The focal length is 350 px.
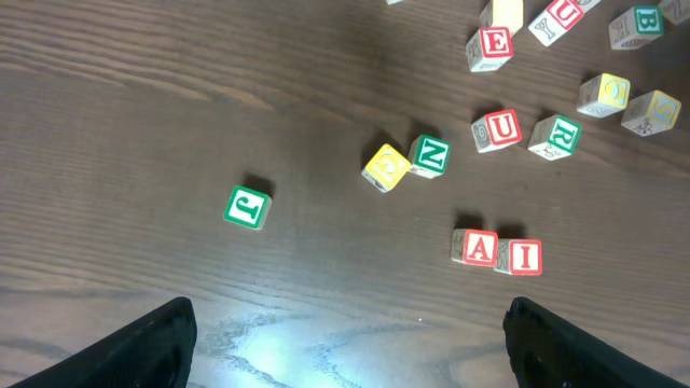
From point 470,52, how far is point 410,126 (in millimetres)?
97

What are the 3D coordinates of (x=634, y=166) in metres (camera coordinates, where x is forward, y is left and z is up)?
(0.360, -0.298, 0.029)

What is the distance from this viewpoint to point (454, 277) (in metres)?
0.33

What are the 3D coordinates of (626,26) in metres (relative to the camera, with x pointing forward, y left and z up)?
(0.352, -0.283, 0.171)

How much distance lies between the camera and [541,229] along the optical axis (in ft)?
1.13

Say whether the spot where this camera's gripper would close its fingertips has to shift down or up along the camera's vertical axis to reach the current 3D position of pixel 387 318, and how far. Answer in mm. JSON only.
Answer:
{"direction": "down", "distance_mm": 81}

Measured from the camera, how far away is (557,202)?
0.35m

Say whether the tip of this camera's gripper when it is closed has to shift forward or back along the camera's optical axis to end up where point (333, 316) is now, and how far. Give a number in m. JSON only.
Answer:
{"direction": "forward", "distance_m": 0.223}

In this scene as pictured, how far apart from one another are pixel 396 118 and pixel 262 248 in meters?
0.18

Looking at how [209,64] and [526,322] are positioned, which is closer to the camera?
[526,322]

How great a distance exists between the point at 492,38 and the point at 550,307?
26.4 centimetres

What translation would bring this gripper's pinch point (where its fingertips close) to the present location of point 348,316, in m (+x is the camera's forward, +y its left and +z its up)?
(0.224, -0.002, -0.077)

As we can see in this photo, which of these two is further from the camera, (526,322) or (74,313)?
(74,313)

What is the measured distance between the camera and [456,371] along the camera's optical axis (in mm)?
323

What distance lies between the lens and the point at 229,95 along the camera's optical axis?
0.33 meters

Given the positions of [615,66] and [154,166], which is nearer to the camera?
[154,166]

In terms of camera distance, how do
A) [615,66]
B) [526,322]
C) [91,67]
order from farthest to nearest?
1. [615,66]
2. [91,67]
3. [526,322]

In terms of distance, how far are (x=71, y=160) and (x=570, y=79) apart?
491 mm

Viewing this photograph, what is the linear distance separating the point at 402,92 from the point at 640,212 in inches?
10.82

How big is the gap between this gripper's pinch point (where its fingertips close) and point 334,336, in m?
0.24

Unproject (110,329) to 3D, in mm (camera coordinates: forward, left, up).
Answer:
(300, 205, -117)

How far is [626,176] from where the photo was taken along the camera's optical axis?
1.175ft

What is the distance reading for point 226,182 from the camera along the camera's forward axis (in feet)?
1.05

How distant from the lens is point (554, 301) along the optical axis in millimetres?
338

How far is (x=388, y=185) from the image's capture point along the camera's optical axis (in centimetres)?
30.4

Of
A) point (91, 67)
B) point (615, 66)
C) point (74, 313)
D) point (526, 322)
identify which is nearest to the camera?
point (526, 322)

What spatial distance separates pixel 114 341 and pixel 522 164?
36.1 cm
